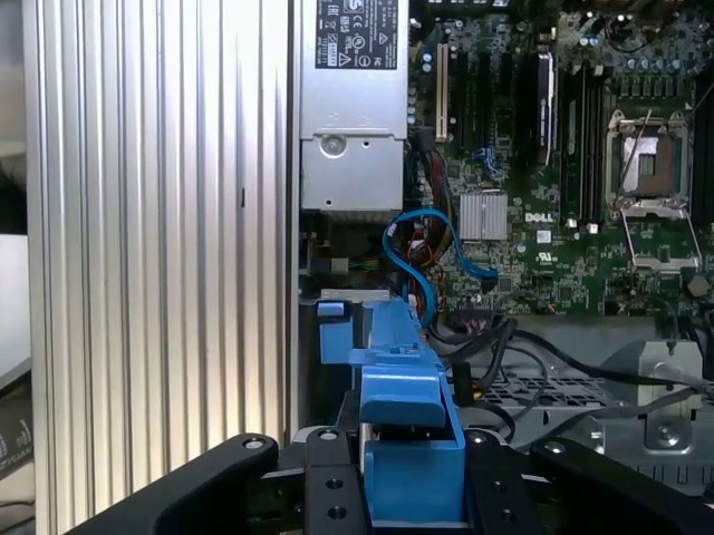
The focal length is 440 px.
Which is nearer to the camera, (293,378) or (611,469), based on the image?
(611,469)

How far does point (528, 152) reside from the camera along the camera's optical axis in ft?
1.208

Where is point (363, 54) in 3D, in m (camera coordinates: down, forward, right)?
(-0.135, 0.269, 0.004)

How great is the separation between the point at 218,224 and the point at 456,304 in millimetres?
246

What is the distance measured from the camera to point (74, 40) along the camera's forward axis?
434mm

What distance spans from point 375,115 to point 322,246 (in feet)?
0.319

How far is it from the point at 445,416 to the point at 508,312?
13.09 inches

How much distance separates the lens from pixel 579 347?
0.433m

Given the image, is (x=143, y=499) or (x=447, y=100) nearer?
(x=143, y=499)

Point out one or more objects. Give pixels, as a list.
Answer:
- perforated cage [536,385]

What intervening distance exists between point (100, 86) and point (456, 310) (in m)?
0.413

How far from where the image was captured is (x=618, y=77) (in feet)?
1.347

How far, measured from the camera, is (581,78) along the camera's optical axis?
40.0 centimetres

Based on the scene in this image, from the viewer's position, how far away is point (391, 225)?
0.322 metres

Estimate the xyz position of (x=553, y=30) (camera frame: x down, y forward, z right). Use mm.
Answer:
(-192, 344, 156)

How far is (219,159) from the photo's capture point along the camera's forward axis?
436mm

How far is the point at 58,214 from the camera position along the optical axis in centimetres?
43.8

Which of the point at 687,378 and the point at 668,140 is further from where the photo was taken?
the point at 668,140
